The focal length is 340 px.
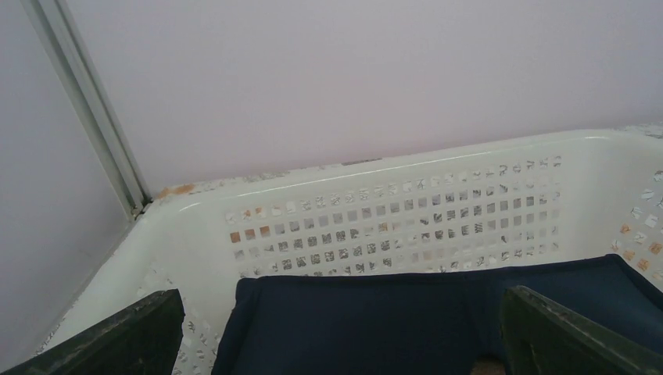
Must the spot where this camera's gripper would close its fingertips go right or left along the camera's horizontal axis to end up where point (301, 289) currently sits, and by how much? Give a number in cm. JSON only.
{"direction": "left", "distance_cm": 2.0}

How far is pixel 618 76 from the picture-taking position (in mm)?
475

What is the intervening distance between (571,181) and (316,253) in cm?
19.9

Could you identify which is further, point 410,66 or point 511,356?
point 410,66

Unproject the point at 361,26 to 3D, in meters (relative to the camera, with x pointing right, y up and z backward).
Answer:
(0.036, 0.201, -0.422)

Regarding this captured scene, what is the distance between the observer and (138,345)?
0.077 meters

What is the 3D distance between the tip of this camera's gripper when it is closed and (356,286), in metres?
0.086

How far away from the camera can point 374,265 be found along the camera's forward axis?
0.828ft

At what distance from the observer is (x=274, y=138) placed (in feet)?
1.601

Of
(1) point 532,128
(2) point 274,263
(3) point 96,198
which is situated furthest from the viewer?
(1) point 532,128

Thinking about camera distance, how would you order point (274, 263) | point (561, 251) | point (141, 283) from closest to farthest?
point (141, 283), point (274, 263), point (561, 251)

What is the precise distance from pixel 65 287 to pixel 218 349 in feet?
0.883

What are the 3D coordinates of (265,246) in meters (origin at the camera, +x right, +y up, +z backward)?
(-0.048, -0.043, -0.240)

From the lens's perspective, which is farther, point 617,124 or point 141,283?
point 617,124

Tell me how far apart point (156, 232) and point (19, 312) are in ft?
0.720

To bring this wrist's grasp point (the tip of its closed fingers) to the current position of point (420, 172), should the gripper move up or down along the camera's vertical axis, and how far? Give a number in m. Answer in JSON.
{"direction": "up", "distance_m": 0.045}

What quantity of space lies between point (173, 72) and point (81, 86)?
111 millimetres

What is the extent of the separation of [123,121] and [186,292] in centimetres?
36.1

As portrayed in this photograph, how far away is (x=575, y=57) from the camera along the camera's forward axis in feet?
1.502

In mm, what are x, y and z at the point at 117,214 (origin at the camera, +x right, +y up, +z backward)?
(-299, -39, -467)

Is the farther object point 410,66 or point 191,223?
point 410,66

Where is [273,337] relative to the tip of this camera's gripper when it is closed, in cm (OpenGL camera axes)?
(-3.2, -4.3, -7.7)

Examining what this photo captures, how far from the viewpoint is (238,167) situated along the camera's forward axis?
50.6 centimetres

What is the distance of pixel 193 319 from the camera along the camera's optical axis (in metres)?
0.203

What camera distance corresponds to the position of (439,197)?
247 mm

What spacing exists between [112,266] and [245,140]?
333mm

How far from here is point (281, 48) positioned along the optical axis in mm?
429
